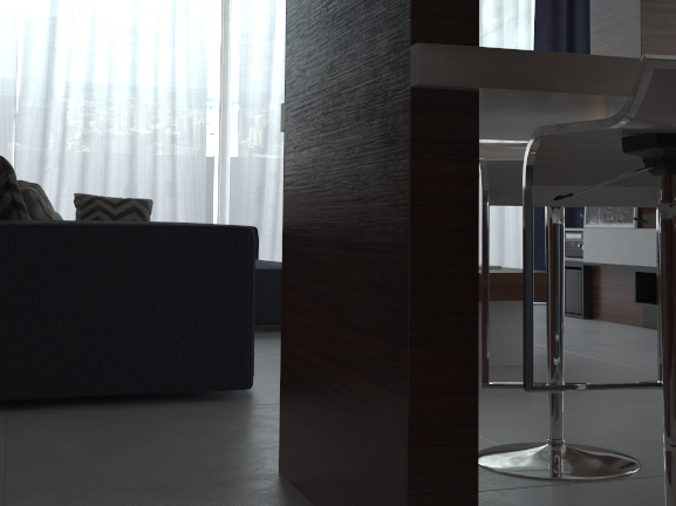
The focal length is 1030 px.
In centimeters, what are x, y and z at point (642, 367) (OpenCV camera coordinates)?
(111, 41, 379)

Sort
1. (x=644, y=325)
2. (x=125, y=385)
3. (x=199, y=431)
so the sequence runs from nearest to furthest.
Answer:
(x=199, y=431)
(x=125, y=385)
(x=644, y=325)

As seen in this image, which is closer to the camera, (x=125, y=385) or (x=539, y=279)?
(x=125, y=385)

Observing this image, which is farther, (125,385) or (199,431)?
(125,385)

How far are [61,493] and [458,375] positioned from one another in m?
0.90

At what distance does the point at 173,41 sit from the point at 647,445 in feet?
14.8

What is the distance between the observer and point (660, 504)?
1925 mm

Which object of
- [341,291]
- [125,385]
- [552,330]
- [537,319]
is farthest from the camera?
[537,319]

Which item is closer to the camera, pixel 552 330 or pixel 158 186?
pixel 552 330

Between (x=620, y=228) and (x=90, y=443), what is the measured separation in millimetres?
3613

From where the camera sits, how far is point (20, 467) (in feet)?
7.24

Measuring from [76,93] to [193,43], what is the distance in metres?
0.76

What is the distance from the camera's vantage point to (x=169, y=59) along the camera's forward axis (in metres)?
6.25

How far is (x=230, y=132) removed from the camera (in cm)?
648

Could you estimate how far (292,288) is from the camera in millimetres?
2073

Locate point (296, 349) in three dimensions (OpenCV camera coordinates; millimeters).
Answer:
(-79, 185, 2037)

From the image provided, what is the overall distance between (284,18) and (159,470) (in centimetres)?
464

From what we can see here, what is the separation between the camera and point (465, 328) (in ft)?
4.89

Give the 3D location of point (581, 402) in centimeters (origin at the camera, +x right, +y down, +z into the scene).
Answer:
(71, 43, 303)

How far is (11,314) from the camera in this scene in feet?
9.31

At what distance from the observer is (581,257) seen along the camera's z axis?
20.3 feet

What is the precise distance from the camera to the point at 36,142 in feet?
19.9

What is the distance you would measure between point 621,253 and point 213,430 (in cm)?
332
